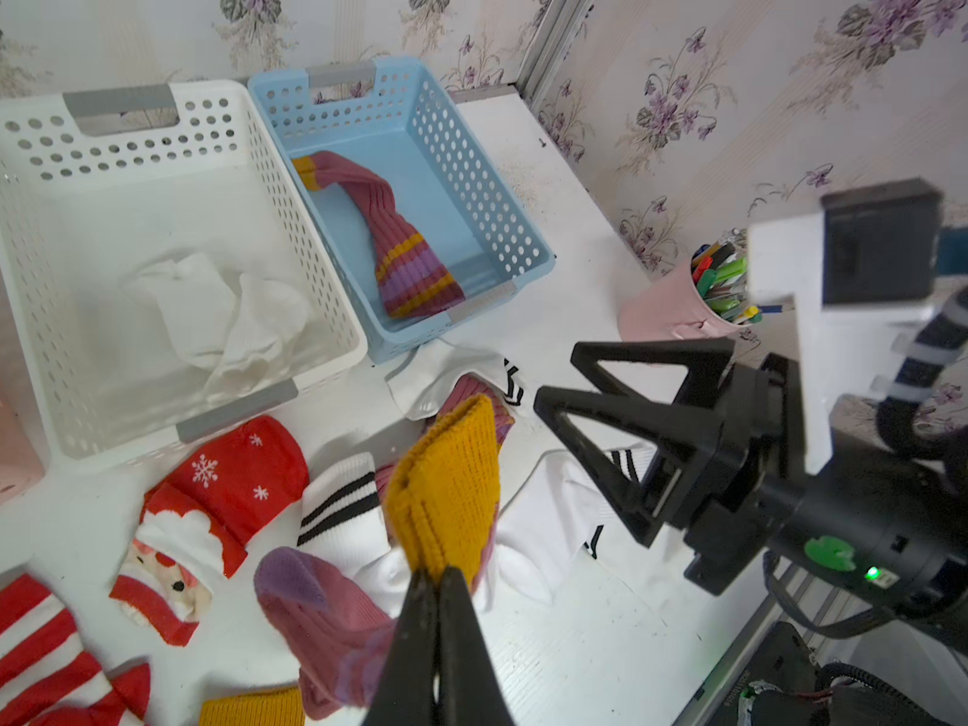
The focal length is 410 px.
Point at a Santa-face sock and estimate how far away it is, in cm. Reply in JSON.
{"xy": [242, 477], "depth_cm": 33.3}
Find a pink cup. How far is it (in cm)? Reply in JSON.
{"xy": [666, 313], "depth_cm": 46.2}
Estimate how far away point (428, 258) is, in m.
0.432
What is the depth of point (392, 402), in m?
0.408
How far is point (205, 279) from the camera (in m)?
0.357
